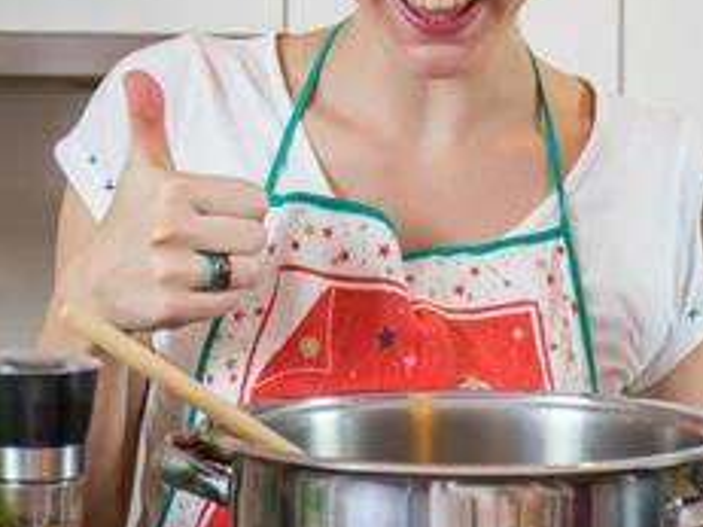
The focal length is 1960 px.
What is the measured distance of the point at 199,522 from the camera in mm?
1379

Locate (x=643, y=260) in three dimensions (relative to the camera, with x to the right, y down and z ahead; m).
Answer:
(0.22, 0.00, 1.45)

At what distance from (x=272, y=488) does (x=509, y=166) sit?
623 mm

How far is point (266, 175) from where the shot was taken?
4.69 feet

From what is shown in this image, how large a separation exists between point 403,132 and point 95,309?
37 cm

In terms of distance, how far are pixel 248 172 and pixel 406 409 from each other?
0.42 metres

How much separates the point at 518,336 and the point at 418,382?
0.29 feet

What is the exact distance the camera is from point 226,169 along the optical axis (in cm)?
143

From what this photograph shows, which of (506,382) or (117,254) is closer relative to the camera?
(117,254)

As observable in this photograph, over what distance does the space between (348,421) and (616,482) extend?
0.22 m

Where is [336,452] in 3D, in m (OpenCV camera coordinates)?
(-0.01, 0.10, 1.04)

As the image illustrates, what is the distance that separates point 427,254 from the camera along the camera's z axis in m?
1.40

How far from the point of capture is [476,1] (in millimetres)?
1291

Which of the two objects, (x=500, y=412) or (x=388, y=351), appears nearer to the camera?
(x=500, y=412)

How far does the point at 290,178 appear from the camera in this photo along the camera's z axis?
1423mm

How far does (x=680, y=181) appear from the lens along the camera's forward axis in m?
1.47

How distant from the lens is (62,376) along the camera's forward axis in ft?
2.92

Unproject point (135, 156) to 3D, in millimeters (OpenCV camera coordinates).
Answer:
(-128, -63, 1171)

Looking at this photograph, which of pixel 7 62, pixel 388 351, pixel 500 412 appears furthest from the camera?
pixel 7 62

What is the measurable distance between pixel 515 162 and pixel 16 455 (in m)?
0.64

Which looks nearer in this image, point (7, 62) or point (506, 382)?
point (506, 382)

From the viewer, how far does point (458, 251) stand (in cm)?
141

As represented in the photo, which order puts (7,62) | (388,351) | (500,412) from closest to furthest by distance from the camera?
1. (500,412)
2. (388,351)
3. (7,62)
